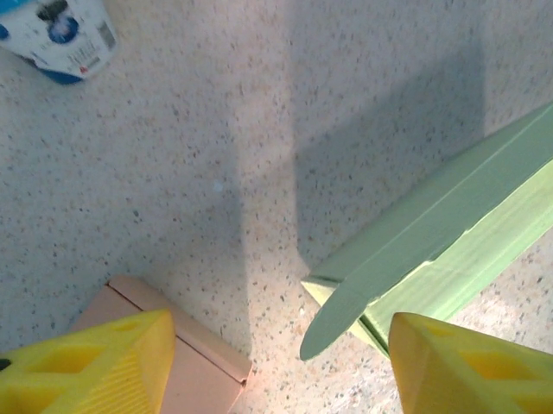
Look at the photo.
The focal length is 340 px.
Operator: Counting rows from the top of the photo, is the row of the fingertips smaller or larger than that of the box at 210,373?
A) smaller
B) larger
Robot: A) smaller
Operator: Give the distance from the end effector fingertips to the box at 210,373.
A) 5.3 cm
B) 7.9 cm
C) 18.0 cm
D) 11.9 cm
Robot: D) 11.9 cm
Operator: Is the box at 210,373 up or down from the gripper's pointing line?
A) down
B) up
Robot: A) down
